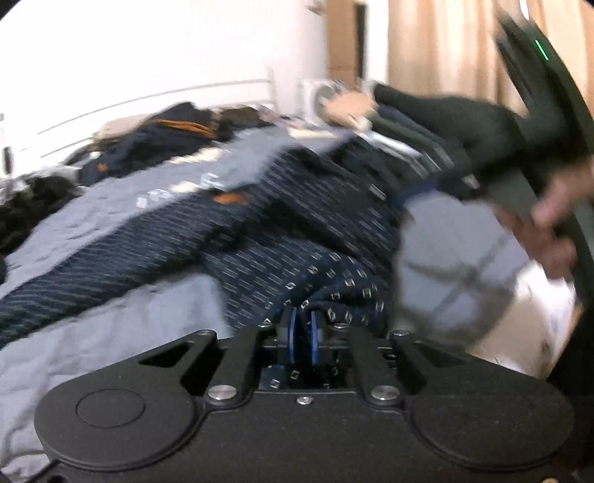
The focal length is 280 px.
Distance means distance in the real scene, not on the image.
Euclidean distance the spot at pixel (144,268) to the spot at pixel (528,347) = 0.41 m
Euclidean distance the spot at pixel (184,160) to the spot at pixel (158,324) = 0.78 m
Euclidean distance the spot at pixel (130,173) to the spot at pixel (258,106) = 1.27 m
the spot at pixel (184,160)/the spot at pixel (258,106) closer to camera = The spot at pixel (184,160)
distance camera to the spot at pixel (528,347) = 0.19 m
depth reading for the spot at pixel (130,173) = 0.78 m
